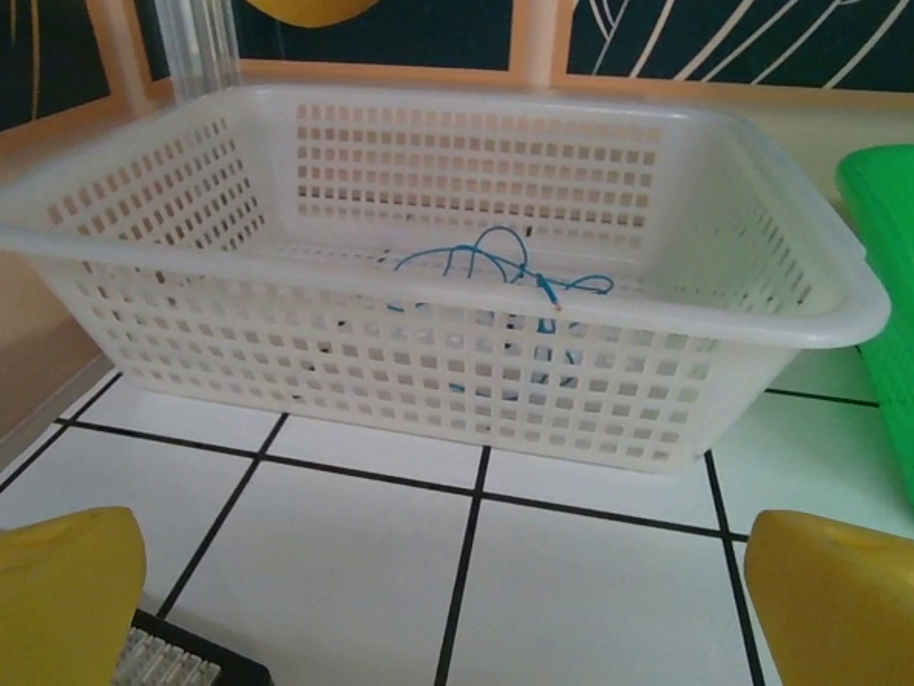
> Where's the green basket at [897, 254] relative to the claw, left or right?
right
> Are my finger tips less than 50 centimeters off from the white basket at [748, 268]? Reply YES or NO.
YES
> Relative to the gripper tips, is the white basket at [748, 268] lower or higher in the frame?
higher
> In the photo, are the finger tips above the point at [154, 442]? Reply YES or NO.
NO
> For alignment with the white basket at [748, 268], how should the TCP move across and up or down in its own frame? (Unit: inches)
5.6 inches right, 1.2 inches down
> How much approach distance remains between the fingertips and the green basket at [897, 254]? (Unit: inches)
6.4 inches
